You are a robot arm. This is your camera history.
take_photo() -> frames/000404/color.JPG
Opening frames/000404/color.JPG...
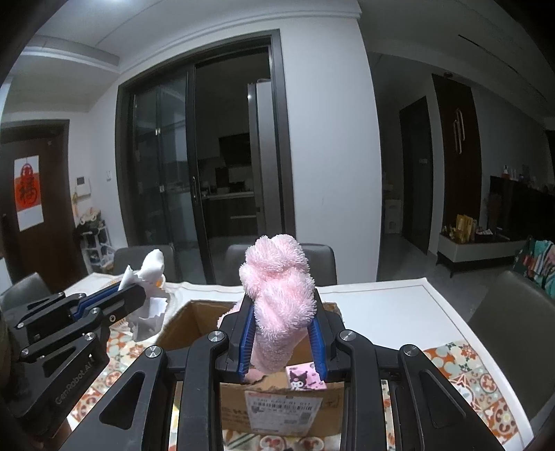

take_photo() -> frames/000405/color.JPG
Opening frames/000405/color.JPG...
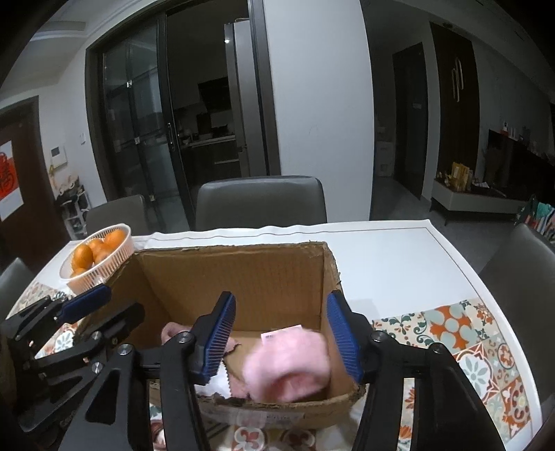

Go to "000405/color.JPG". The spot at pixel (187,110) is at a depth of 2.82 m.
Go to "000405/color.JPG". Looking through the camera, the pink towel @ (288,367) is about 0.15 m away.
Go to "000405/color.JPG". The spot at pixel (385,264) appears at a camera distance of 0.38 m.
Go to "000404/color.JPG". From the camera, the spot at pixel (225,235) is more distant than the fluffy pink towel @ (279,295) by 3.43 m.
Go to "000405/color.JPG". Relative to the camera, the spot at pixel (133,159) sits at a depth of 1.35 m.
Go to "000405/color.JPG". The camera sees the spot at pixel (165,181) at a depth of 1.46 m.
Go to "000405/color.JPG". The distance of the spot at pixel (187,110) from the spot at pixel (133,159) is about 2.11 m.
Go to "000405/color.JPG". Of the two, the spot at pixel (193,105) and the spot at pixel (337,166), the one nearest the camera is the spot at pixel (337,166).
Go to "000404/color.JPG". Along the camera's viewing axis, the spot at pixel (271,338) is 0.09 m out.
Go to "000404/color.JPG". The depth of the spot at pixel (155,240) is 1.73 m.
